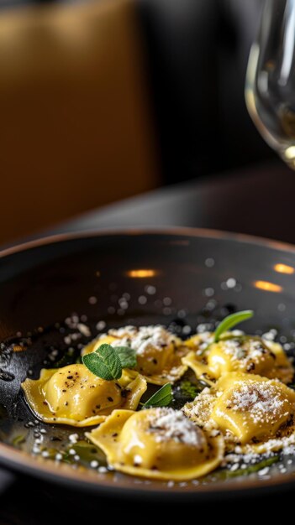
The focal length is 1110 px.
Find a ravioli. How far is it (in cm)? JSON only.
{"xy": [158, 444], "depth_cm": 48.6}
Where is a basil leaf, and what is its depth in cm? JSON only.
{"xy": [231, 322], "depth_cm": 59.5}
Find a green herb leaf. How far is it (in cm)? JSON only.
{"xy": [250, 468], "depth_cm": 48.4}
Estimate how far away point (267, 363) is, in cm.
57.7
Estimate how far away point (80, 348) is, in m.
0.601
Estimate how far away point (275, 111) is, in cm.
65.1
